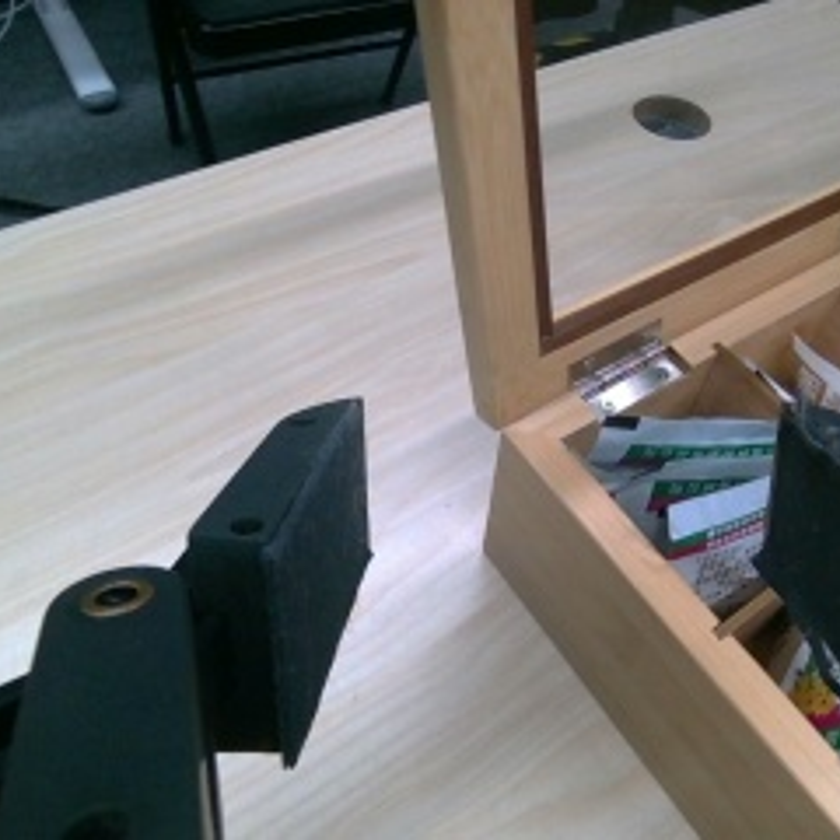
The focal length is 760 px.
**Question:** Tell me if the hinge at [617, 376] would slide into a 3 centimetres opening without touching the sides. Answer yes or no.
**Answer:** yes

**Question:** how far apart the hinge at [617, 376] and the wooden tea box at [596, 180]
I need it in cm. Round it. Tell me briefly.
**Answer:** I'd say 6 centimetres.

